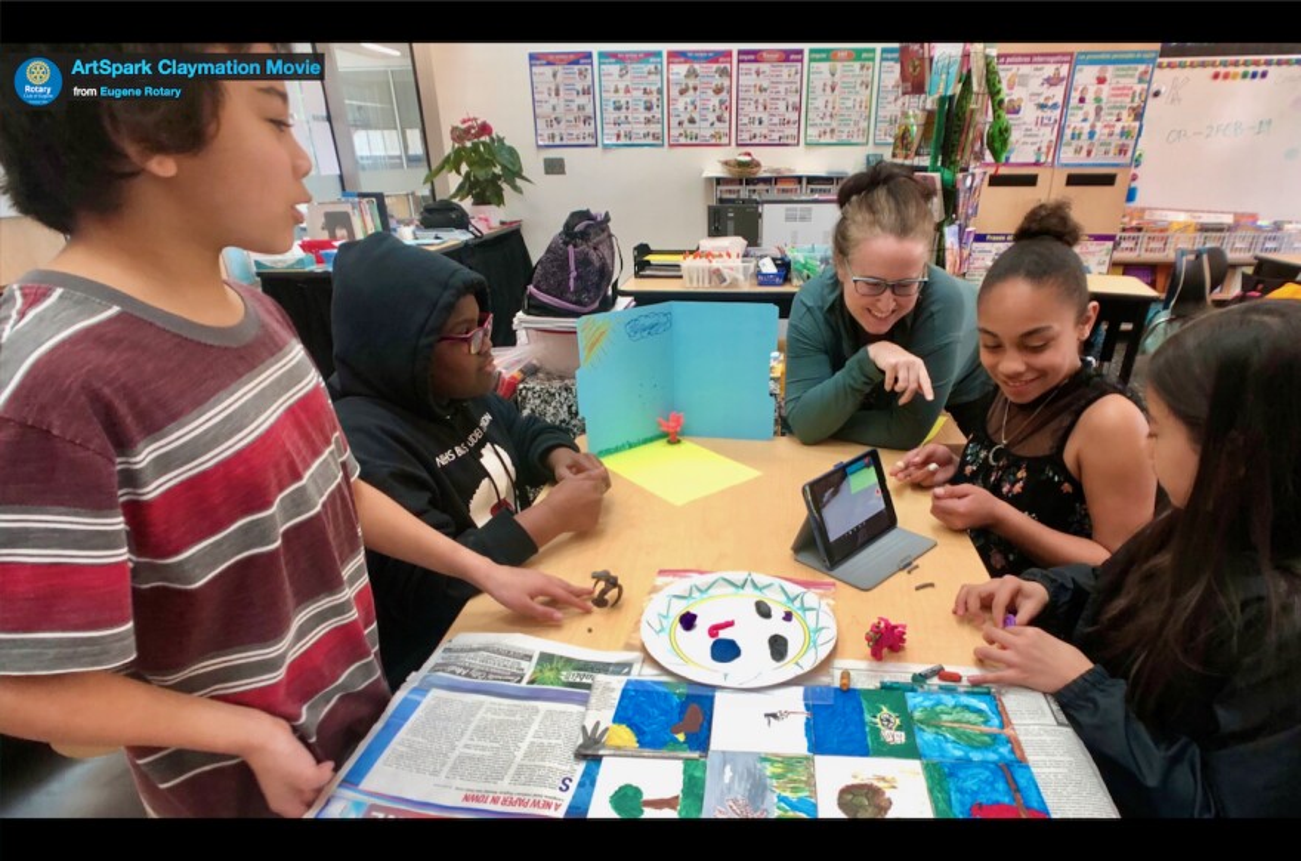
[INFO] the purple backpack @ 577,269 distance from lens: 222 cm
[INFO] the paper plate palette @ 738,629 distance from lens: 111 cm
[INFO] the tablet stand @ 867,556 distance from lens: 128 cm
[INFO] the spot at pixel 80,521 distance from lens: 72 cm
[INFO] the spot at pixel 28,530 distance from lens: 71 cm
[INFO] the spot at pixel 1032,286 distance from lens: 139 cm
